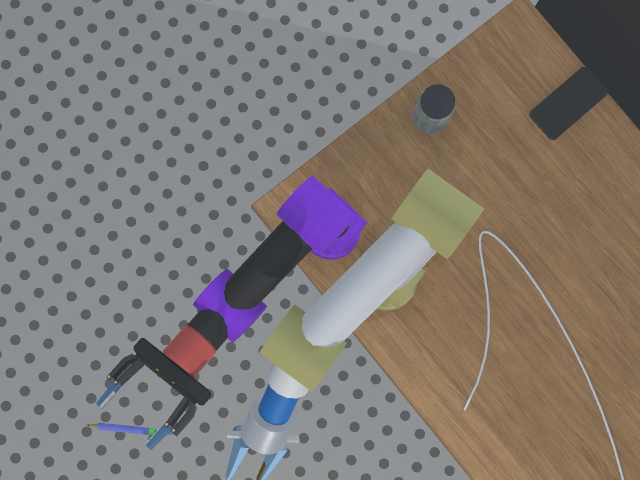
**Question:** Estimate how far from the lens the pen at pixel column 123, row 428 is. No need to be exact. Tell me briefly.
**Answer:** Approximately 2.1 m.

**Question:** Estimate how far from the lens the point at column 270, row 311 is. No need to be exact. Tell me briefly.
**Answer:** Approximately 3.3 m.

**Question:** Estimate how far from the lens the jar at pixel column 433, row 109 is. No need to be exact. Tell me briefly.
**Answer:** Approximately 2.4 m.

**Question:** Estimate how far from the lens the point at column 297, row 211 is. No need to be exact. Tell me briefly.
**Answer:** Approximately 2.0 m.

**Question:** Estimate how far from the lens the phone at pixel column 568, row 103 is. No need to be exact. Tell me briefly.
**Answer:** Approximately 2.5 m.

